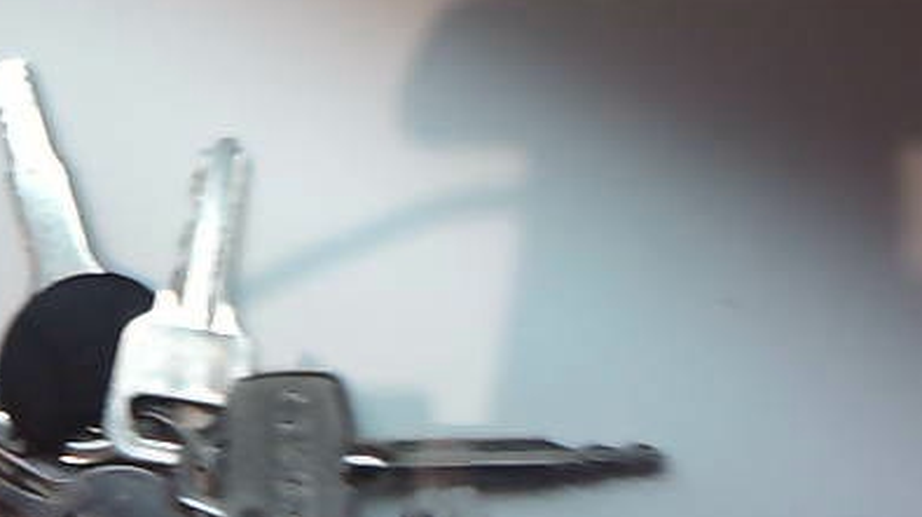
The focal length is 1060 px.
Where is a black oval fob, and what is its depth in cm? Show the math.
Pixel: (54, 356)
Opposite edges: (25, 441), (97, 273)
Apparent span = √((97 − 25)² + (441 − 273)²) = 183 px
Actual span ≈ 2.7 cm
Depth = focal length × actual span ÷ apparent span = 1060 × 2.7 ÷ 183 = 15.6 cm
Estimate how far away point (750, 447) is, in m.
0.156
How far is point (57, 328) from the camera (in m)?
0.165
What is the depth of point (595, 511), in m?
0.156
